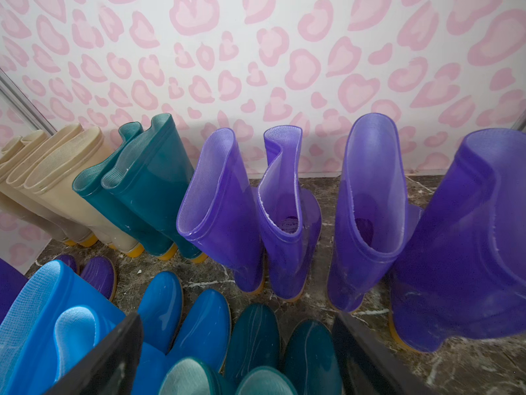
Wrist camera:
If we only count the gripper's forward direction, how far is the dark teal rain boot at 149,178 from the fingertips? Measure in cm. Around 25.5 centimeters
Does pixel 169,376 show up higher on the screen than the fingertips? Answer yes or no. No
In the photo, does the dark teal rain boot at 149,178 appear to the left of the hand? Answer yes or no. Yes
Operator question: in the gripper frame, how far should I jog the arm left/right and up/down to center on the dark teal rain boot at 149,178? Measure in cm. 13.6 centimeters left / 3.9 centimeters down
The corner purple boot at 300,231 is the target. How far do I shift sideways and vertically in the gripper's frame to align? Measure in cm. 5.7 centimeters right / 2.4 centimeters down
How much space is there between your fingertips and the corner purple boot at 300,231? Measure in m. Around 0.119 meters
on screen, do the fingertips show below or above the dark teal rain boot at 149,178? Below
